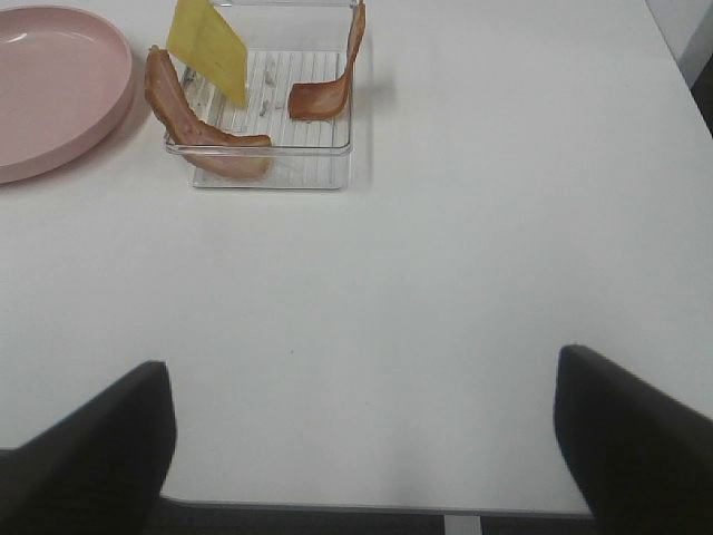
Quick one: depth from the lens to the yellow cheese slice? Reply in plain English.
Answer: Roughly 454 mm from the viewpoint.
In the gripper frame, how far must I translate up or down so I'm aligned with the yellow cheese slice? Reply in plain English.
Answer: It's 65 mm up.
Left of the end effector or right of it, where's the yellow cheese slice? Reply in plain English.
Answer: Confirmed: left.
